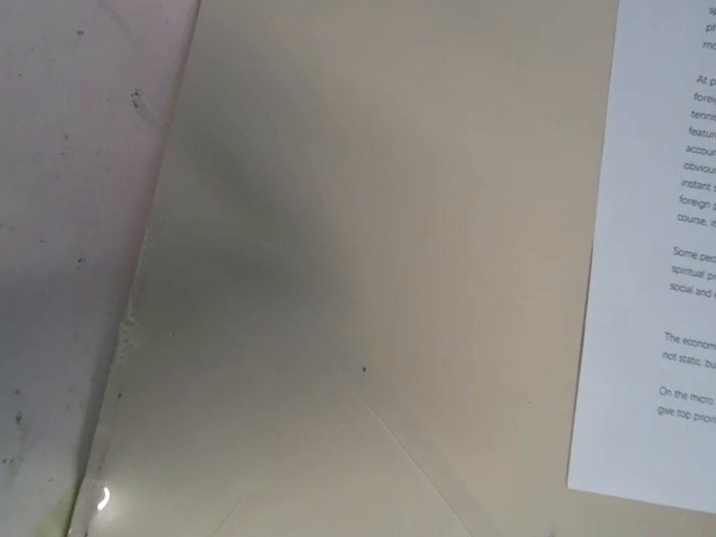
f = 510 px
### Depth check: is the spot at pixel (363, 242) in front of the spot at pixel (588, 98) from the camera's point of view?
[A] Yes
[B] No
A

### the camera and the spot at pixel (245, 121) more than 6 cm apart?
[A] No
[B] Yes
B

### i need the depth for the spot at pixel (641, 529)
[A] 32.9 cm
[B] 22.3 cm
[C] 15.1 cm
B

### What's the distance from my viewpoint to the spot at pixel (414, 385)?
[A] 17.0 cm
[B] 36.5 cm
A

### What distance is the spot at pixel (496, 130) from the camera at?
[A] 19.2 cm
[B] 27.1 cm
A

